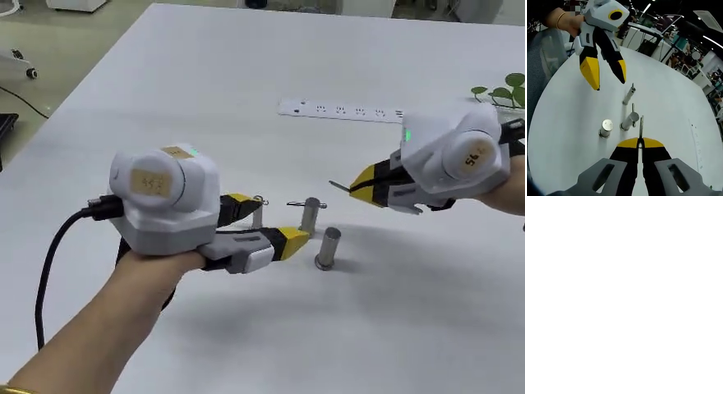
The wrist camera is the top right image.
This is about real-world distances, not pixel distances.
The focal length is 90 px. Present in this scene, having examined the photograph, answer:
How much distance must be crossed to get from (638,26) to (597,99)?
539 mm

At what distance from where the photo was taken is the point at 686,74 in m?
1.951

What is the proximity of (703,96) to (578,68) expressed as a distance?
1.008 m

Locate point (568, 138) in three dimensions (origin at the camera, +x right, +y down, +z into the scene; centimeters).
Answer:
(-12.7, 8.6, 14.5)

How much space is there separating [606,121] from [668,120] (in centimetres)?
22.7

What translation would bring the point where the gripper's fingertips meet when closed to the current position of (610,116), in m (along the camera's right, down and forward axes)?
(-0.058, -0.017, 0.088)

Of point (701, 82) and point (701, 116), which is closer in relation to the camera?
point (701, 116)

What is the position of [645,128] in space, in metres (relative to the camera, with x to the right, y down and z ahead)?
(0.054, 0.082, 0.221)

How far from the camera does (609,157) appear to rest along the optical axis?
15.1 cm

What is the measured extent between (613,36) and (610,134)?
0.732ft

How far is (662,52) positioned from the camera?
5.311 ft

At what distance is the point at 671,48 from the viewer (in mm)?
1353

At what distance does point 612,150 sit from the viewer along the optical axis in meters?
0.163

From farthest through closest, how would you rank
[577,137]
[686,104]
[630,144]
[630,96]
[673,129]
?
[686,104]
[673,129]
[630,96]
[577,137]
[630,144]

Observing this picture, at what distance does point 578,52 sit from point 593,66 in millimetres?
35

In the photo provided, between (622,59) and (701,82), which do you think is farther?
(701,82)

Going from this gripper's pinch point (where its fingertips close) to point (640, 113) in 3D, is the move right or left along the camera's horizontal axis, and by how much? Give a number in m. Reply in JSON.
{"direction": "right", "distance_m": 0.025}

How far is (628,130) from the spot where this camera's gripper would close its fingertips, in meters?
0.084

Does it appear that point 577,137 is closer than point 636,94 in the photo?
Yes

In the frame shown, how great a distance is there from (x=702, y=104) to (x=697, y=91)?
0.163 metres

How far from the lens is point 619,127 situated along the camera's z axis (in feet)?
0.663

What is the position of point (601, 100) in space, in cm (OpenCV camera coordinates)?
(-6.4, 0.7, 22.9)

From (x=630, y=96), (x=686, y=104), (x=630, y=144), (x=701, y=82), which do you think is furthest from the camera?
(x=701, y=82)

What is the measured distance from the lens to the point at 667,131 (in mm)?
237

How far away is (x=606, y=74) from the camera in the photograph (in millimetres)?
295

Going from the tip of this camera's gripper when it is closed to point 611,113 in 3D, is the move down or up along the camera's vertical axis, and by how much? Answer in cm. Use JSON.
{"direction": "up", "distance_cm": 2.5}

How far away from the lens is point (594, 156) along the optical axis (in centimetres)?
14.3
